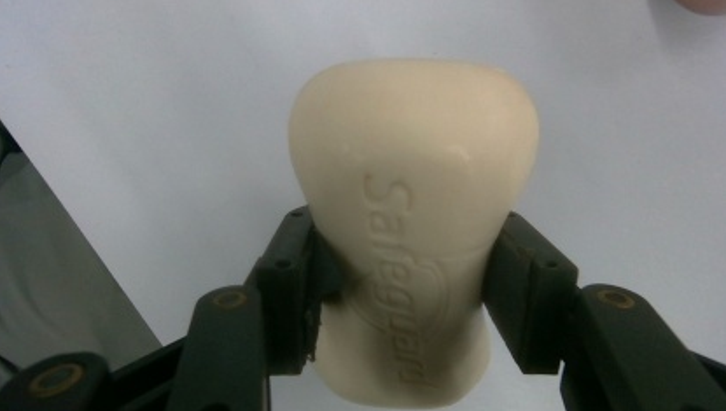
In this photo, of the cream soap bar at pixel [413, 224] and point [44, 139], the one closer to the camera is the cream soap bar at pixel [413, 224].
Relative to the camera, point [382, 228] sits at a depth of 8cm.
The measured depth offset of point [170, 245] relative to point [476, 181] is 8cm.
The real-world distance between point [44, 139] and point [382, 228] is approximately 14cm.
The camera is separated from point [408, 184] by 7cm.
